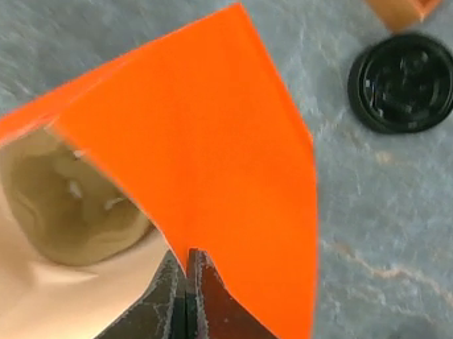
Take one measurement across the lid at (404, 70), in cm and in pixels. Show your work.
Physical size ≈ 8.6 cm
Endpoints: (404, 34), (404, 132)
Apparent size = 132 - 34 = 98 px
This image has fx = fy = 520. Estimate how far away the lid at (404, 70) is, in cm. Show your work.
Depth = focal length * physical size / apparent size = 520 * 8.6 / 98 = 45.6 cm
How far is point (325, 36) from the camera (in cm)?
49.0
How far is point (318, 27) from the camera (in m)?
0.488
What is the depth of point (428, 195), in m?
0.515
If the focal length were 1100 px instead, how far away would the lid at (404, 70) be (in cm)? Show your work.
Depth = focal length * physical size / apparent size = 1100 * 8.6 / 98 = 96.5 cm
